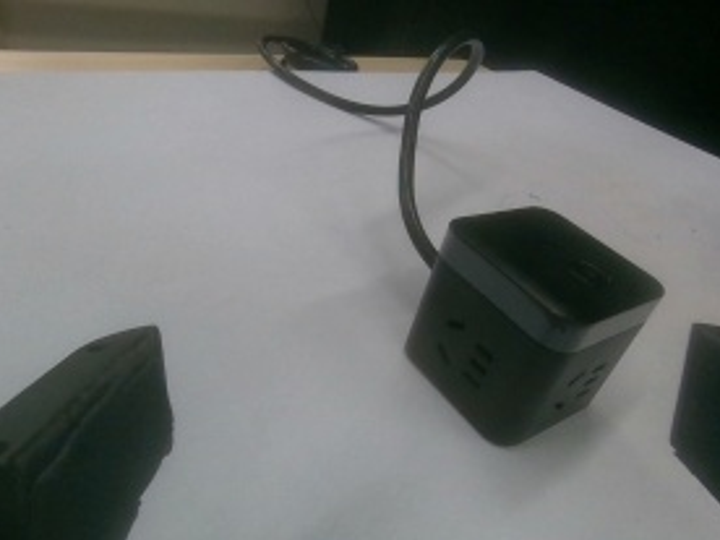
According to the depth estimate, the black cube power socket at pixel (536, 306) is 7 inches from the camera.
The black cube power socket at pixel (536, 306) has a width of 3 inches.
